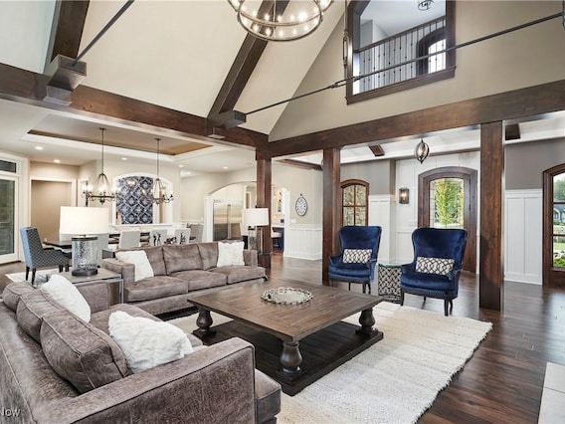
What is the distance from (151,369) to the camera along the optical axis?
4.50 ft

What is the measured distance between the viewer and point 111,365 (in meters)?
1.31

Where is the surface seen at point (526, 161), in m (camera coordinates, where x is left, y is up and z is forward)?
(-4.81, 0.99, 6.45)

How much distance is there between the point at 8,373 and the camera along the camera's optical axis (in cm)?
142

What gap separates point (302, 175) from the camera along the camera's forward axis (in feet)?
32.0

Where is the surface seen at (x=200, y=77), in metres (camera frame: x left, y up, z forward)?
(1.31, 2.15, 5.25)

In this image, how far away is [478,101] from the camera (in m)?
4.49

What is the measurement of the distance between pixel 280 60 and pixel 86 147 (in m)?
5.08

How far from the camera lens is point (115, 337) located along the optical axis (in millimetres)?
1466

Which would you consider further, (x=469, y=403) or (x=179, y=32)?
(x=179, y=32)

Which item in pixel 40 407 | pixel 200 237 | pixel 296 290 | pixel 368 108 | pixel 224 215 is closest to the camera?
pixel 40 407

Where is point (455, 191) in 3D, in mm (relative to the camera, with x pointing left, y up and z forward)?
(-4028, 478, 7647)

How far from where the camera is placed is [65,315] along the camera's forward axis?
1.65 m

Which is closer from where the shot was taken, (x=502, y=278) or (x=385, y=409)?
(x=385, y=409)

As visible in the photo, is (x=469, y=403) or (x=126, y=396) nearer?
(x=126, y=396)

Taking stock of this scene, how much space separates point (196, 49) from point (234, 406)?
482 cm

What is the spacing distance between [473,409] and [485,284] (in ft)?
8.81

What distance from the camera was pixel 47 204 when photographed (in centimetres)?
1040

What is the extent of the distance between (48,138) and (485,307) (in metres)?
8.83

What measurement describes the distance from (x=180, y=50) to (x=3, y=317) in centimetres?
405

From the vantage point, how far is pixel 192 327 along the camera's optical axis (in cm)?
371

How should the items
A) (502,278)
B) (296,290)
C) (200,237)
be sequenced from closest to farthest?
1. (296,290)
2. (502,278)
3. (200,237)

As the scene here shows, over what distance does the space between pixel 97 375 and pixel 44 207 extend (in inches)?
447
